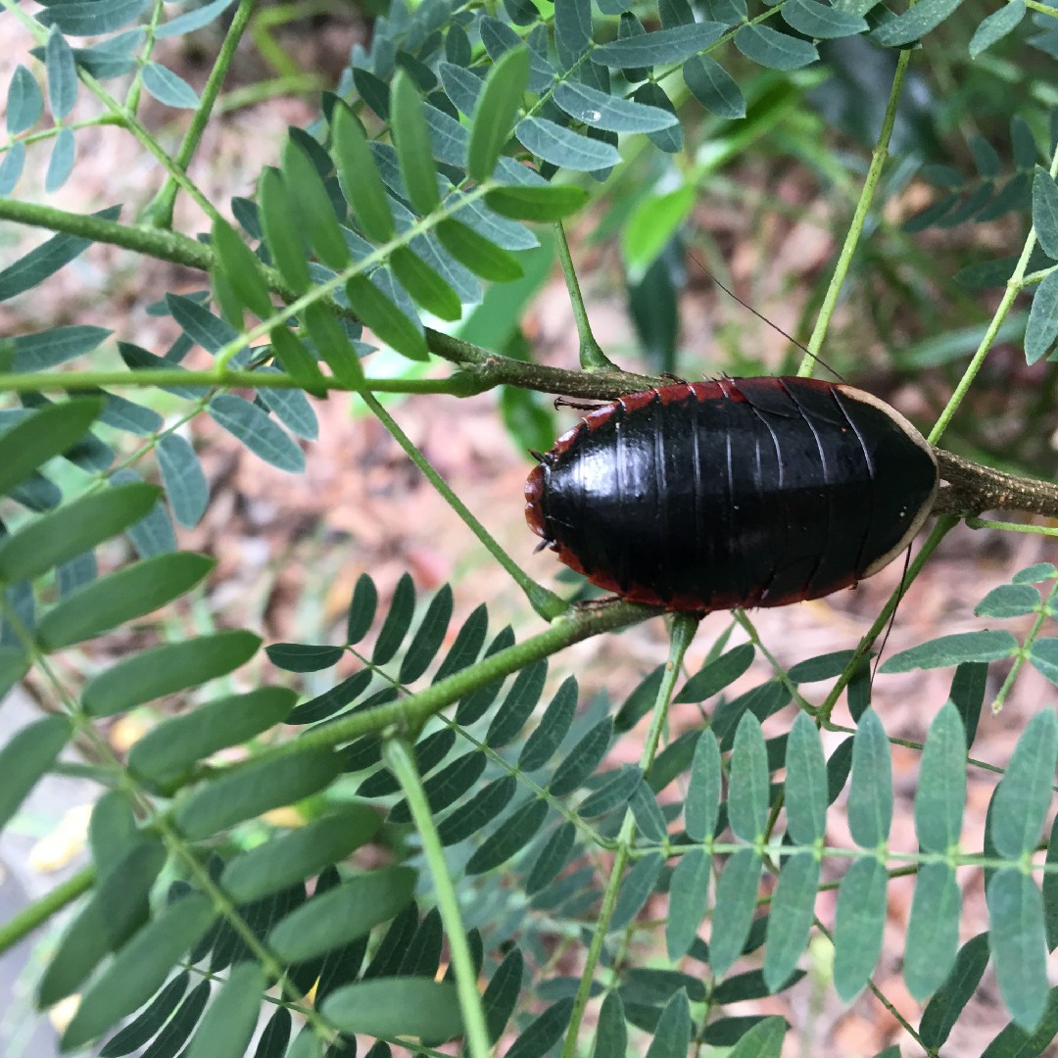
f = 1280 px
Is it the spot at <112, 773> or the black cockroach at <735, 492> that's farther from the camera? Probably the black cockroach at <735, 492>.
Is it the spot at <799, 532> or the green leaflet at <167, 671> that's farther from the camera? Probably the spot at <799, 532>.
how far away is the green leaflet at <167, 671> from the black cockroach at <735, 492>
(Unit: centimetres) roughly 5.8 centimetres
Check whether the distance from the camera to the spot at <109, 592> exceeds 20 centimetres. No.
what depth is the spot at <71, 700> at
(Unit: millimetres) About 95 millimetres.
